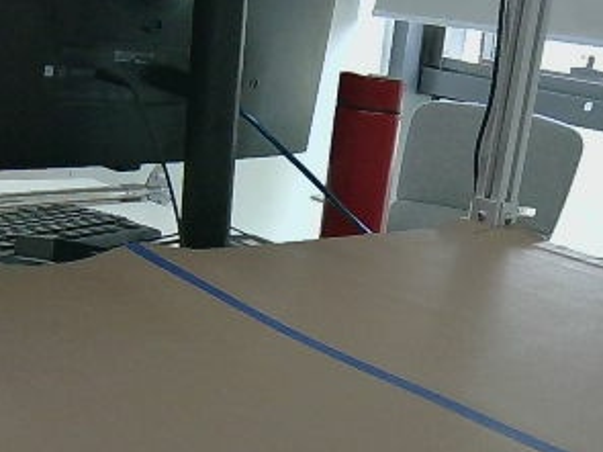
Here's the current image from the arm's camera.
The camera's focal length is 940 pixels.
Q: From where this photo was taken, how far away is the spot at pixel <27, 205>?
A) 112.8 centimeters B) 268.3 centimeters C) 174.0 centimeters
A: A
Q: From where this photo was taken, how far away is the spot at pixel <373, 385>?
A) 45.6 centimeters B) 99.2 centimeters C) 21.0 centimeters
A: A
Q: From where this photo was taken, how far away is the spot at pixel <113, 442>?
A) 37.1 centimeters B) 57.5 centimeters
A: A
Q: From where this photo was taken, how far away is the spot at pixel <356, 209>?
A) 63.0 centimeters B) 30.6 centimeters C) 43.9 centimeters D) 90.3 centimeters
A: D
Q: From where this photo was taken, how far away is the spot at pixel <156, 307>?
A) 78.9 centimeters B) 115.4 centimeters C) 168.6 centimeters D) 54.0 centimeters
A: D
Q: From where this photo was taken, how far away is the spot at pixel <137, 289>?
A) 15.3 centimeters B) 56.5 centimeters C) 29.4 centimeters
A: B
